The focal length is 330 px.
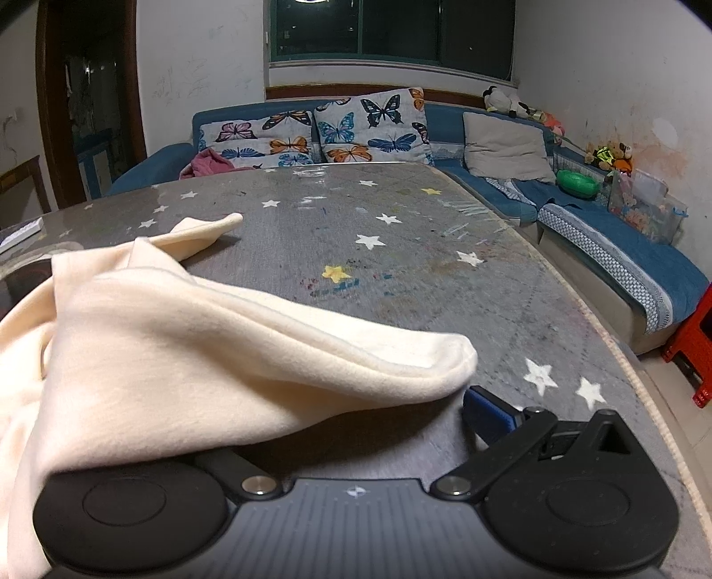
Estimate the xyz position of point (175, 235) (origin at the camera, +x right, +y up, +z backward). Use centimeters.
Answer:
(-14.1, 5.9, -22.6)

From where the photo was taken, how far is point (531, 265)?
26.7cm

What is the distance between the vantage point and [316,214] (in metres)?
0.335

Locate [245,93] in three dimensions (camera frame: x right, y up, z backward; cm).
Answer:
(-63.1, 123.5, -151.0)

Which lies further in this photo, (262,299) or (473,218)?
(473,218)

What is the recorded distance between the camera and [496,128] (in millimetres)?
1630

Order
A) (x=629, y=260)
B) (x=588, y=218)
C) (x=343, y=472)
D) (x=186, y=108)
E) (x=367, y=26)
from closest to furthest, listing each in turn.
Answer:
(x=343, y=472) → (x=629, y=260) → (x=588, y=218) → (x=186, y=108) → (x=367, y=26)

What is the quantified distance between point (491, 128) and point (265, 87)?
134.8 cm

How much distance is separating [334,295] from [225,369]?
0.144 meters

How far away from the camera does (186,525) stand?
0.044 metres

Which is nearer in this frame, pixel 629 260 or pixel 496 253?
pixel 496 253

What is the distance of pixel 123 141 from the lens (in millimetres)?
2628

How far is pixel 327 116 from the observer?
1.496 metres

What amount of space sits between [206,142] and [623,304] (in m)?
2.015

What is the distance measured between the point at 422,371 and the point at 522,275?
0.188 metres

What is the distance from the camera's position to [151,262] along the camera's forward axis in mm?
146

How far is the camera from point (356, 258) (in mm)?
265

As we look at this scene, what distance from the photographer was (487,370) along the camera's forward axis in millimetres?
175

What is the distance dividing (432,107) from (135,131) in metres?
1.777

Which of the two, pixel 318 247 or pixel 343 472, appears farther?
pixel 318 247

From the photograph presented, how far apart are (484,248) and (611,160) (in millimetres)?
1924

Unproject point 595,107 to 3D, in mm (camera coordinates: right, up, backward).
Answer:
(1552, 1321, -1412)

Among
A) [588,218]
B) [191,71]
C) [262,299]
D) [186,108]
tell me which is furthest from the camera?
[186,108]
